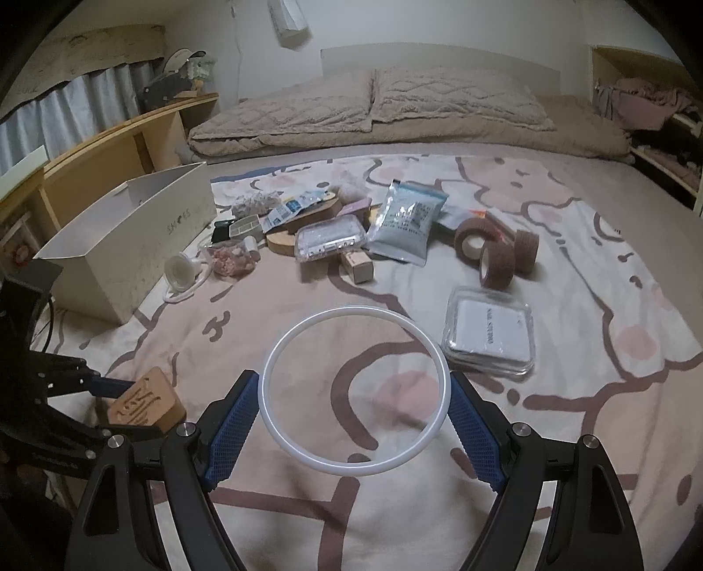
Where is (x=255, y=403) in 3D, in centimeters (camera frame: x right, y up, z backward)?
(-4.0, -4.1, -10.0)

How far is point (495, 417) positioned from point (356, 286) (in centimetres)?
18.0

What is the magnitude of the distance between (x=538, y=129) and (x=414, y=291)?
0.917m

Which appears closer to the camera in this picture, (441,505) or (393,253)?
(441,505)

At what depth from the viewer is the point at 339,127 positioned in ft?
2.427

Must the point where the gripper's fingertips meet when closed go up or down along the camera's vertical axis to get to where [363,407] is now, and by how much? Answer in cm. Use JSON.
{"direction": "down", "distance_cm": 2.9}

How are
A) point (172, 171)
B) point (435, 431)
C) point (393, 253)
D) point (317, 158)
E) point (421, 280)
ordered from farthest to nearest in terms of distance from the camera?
point (317, 158)
point (172, 171)
point (393, 253)
point (421, 280)
point (435, 431)

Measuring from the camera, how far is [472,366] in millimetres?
174

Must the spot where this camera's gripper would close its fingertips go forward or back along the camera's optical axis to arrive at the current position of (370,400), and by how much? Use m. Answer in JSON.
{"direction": "forward", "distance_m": 0.036}

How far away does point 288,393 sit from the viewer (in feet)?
0.565

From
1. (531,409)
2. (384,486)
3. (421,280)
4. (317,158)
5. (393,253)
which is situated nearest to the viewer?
(384,486)

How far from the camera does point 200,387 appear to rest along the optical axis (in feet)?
0.593

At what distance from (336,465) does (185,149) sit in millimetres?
1174

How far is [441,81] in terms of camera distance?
26.80 inches

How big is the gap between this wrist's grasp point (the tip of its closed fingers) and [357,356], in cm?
6.1

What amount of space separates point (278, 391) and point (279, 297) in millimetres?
103

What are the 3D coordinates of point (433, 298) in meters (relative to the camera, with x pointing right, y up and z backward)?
(0.069, 0.004, -0.228)

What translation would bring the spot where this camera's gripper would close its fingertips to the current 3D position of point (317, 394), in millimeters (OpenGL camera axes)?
(-25, -24, -41)

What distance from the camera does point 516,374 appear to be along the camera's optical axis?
16.4 centimetres

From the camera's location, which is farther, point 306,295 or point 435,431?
point 306,295

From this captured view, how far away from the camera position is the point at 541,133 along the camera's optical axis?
0.628 meters

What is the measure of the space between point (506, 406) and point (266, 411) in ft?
0.482

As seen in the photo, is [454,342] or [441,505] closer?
[441,505]

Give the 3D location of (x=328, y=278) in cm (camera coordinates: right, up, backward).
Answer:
(-2.4, 2.3, -25.9)

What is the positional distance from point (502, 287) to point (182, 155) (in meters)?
1.153

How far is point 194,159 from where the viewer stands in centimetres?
81.4

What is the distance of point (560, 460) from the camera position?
5.3 cm
